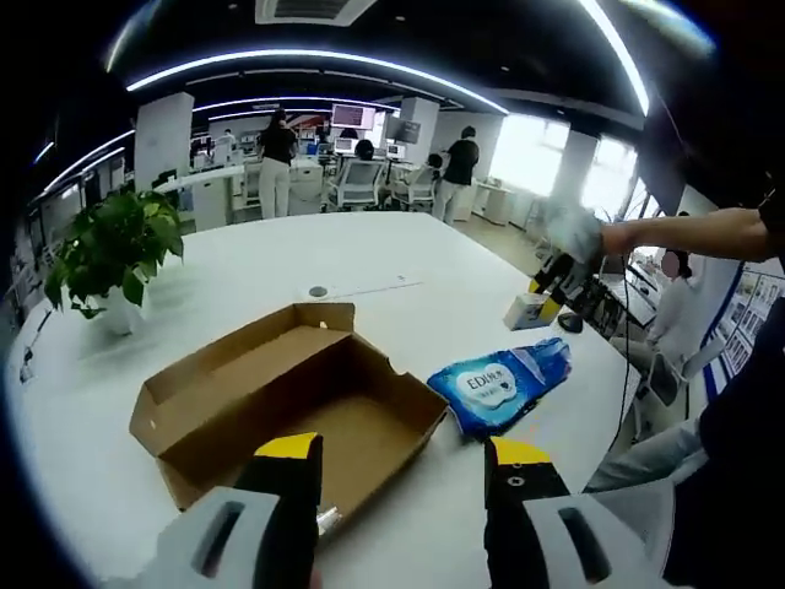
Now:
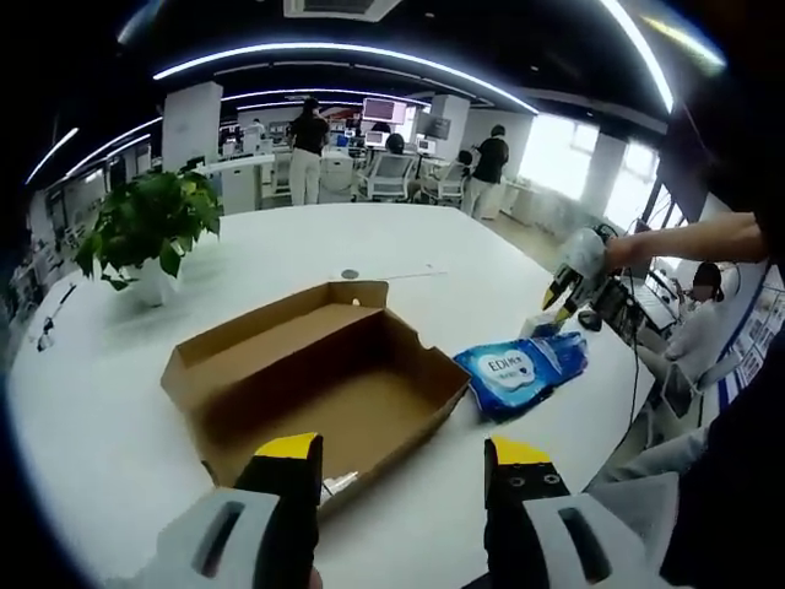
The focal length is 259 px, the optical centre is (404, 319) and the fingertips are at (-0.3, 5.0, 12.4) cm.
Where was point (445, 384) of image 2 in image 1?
[423, 410]
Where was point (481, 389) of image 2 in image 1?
[461, 411]
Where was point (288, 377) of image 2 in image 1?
[258, 411]
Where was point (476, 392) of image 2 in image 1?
[456, 413]
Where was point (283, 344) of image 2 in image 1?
[252, 376]
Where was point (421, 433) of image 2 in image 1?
[403, 463]
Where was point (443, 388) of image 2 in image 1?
[421, 414]
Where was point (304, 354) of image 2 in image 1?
[272, 386]
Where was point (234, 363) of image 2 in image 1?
[203, 398]
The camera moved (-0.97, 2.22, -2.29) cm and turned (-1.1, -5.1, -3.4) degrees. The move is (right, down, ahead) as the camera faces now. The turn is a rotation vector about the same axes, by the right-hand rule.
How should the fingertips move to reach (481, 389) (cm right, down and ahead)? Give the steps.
In image 1: (461, 411)
Lens distortion: too large to triangulate
Estimated depth: about 33.9 cm
Right of the camera: about 10.7 cm
Down from the camera: about 9.7 cm
From the fingertips = (right, down, depth) - fingertips = (10.7, 9.7, 33.9) - (-0.3, 5.0, 12.4) = (11.0, 4.7, 21.5) cm
Would the fingertips close on that exact spot? no
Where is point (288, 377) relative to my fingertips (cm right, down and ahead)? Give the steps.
In image 1: (258, 411)
Lens distortion: too large to triangulate
Estimated depth: about 28.5 cm
Right of the camera: about -13.9 cm
Down from the camera: about 7.0 cm
From the fingertips = (right, down, depth) - fingertips = (-13.9, 7.0, 28.5) - (-0.3, 5.0, 12.4) = (-13.6, 2.0, 16.1) cm
Would the fingertips close on that exact spot? no
